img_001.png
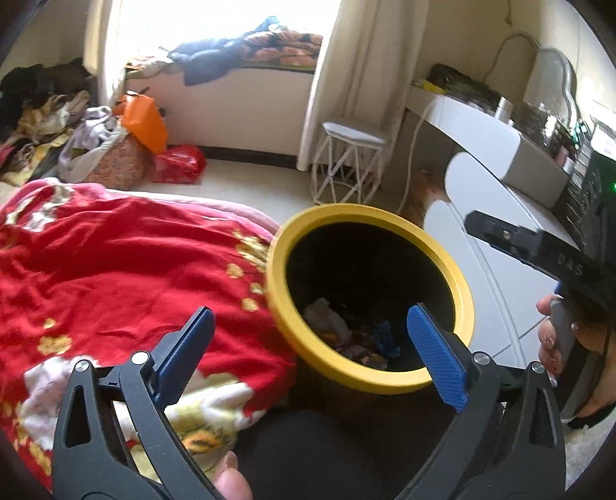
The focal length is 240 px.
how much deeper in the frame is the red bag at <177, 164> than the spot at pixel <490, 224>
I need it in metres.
1.076

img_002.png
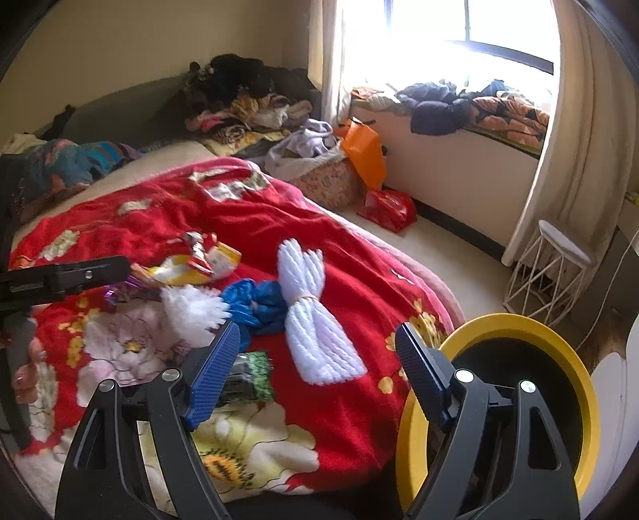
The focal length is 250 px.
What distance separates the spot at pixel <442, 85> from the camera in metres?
1.075

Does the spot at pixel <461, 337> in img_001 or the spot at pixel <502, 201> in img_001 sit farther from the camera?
spot at pixel <502, 201> in img_001

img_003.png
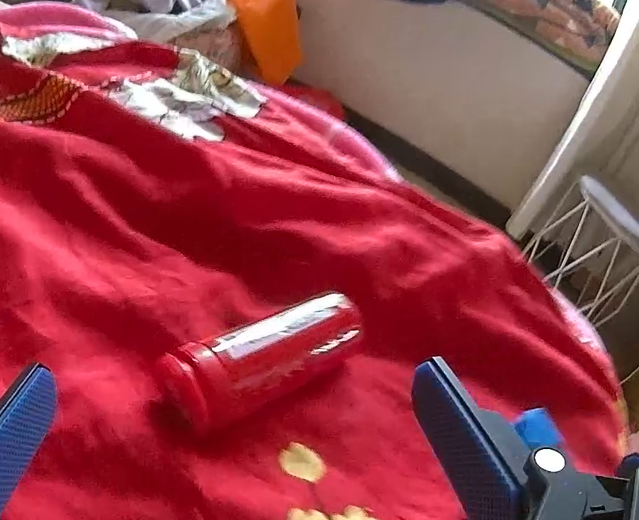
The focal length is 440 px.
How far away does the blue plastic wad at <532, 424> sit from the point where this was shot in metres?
0.203

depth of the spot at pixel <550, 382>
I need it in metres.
0.257

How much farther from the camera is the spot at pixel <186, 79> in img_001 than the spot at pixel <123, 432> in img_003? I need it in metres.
0.930

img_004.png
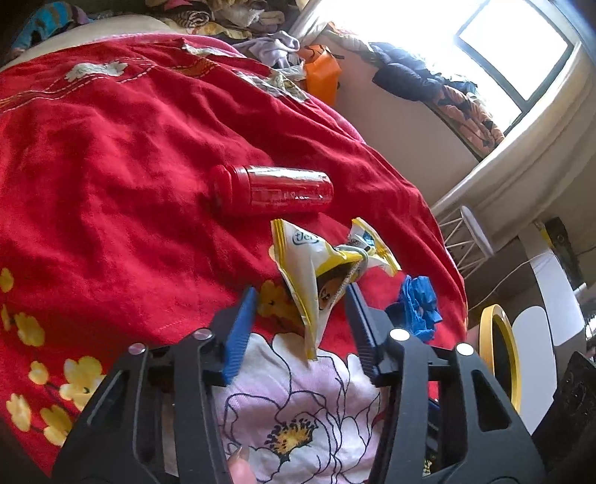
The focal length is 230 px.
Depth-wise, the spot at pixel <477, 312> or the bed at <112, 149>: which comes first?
bed at <112, 149>

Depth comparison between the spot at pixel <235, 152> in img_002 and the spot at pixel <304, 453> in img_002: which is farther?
spot at pixel <235, 152> in img_002

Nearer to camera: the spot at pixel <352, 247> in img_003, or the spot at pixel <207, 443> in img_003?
spot at pixel <207, 443> in img_003

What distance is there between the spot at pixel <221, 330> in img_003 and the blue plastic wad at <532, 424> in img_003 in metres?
0.170

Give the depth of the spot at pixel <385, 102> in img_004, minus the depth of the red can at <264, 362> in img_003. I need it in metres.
1.051

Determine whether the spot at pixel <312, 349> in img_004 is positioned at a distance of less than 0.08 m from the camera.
no

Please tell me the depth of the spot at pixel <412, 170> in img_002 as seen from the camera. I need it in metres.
1.445

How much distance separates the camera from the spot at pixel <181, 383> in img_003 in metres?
0.146

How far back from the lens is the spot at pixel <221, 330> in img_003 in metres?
0.190

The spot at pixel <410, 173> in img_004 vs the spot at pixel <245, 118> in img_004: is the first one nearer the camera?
no

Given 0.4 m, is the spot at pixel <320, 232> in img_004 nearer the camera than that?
yes

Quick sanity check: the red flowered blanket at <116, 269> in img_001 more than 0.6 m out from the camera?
no

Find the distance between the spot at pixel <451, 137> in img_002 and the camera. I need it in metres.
1.123

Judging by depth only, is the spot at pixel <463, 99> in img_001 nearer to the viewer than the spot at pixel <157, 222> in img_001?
no

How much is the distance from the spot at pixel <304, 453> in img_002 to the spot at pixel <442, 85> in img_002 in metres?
1.730

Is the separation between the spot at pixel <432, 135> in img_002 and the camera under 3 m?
yes

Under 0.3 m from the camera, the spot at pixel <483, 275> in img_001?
no

